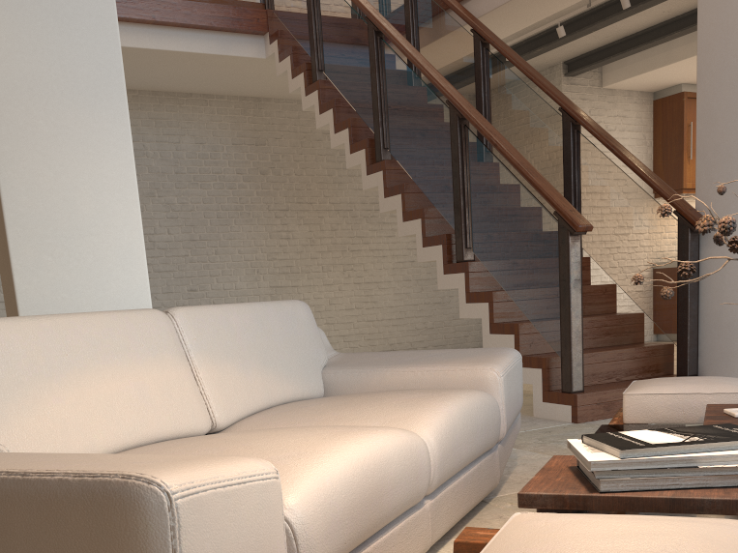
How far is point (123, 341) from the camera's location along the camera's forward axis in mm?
2286

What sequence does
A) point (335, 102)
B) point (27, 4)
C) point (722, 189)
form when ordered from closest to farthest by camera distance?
point (722, 189), point (27, 4), point (335, 102)

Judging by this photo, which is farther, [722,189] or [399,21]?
[399,21]

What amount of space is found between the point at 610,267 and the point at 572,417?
1.42 metres

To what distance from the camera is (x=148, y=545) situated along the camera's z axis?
3.89 ft

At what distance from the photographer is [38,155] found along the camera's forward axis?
3.02 m

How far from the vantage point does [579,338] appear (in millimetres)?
4582

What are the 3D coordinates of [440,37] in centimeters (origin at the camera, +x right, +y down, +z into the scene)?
(59, -187, 735)

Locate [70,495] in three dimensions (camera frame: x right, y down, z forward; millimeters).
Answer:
(-445, 321, 1235)

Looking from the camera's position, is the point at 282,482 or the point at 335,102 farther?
the point at 335,102

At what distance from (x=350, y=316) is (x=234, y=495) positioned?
8659 millimetres

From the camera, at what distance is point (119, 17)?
755cm

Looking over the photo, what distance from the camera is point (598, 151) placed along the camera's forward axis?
18.7ft

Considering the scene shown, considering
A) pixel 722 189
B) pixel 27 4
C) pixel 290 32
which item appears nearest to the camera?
pixel 722 189

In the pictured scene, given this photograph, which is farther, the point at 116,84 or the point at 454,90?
the point at 454,90

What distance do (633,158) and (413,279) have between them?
514 centimetres

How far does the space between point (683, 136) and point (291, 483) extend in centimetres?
911

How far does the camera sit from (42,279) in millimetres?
2994

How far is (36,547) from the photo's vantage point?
1.26 meters

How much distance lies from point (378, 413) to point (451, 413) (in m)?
0.22

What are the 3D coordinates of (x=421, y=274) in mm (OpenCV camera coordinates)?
(633, -20, 10458)

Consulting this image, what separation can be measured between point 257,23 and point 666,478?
23.7ft

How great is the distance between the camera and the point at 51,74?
10.0 feet
